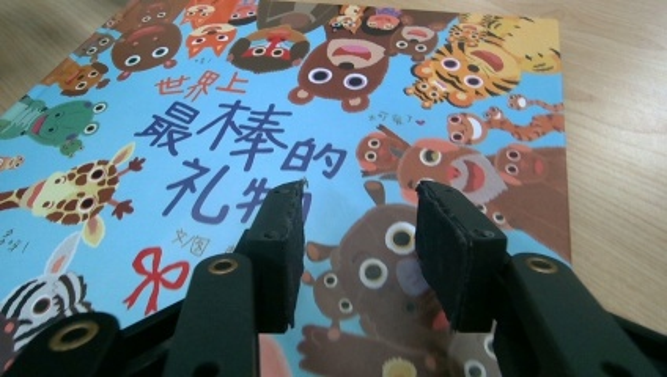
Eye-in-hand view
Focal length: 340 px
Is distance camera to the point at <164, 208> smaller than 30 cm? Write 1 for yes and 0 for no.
1

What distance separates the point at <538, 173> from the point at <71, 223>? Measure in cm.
About 18.2 cm apart.

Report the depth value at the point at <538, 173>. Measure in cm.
I'd estimate 12.6 cm.

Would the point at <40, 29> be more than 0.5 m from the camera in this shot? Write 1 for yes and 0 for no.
0

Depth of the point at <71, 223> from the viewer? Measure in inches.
The depth is 5.3 in.

